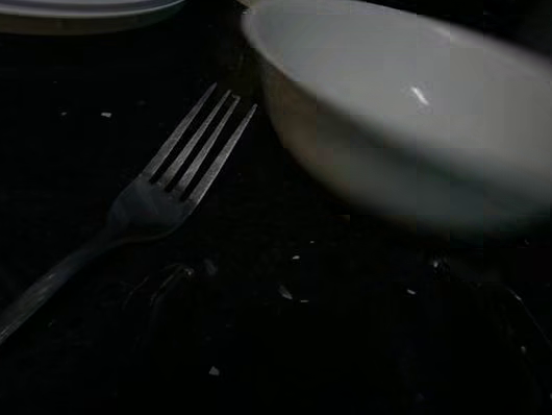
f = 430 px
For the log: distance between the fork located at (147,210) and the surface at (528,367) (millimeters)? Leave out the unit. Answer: 114
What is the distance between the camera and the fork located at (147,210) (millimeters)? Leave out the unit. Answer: 141
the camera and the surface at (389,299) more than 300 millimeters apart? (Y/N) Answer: N
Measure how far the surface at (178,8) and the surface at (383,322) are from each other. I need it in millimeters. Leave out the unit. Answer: 213
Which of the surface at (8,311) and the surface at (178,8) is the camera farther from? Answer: surface at (178,8)
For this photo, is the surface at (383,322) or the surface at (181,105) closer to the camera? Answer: surface at (383,322)
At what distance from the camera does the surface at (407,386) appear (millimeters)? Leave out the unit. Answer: 101
